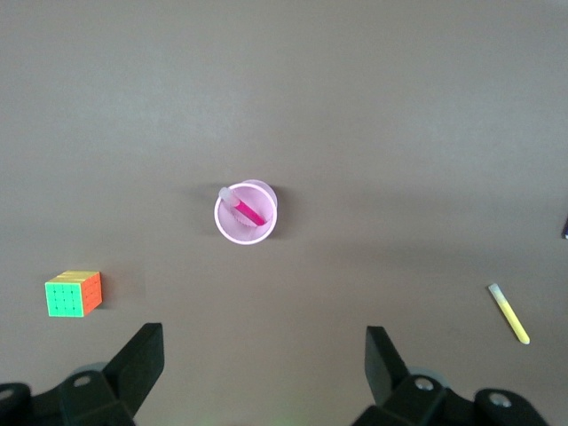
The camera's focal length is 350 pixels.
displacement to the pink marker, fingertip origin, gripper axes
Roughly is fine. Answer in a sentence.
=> Relative to the jaws and in their own frame, the pink marker is 7 cm left, 6 cm up and 32 cm forward.
